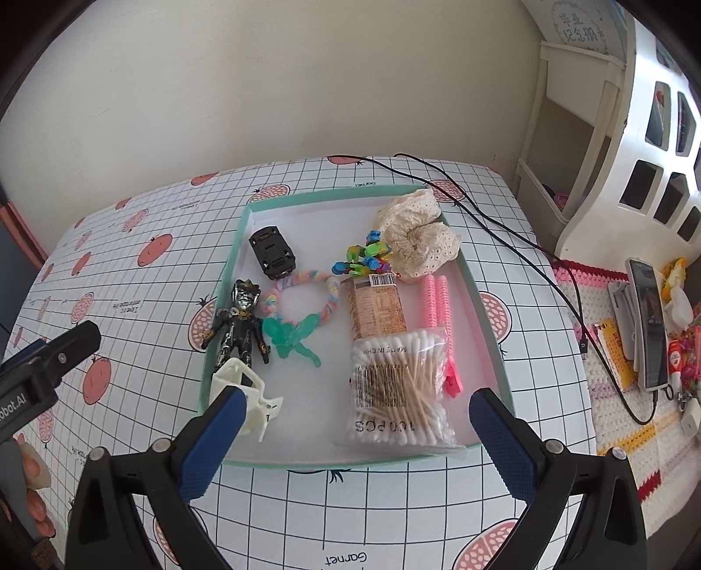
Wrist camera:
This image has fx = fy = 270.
Compared with 5.1 cm, is the small black toy car wider? Reply YES or NO.
Answer:
NO
In the wrist camera's frame, what's the left/right, up/down and forward/back translation from the shallow teal cardboard tray at (324, 198) to the small black toy car at (276, 258)? [cm]
Answer:
left 3.8 cm, down 8.9 cm, back 6.7 cm
in this photo, which way does the small black toy car have to slide to end up at the cream crocheted scrunchie: right or left?
Answer:
right
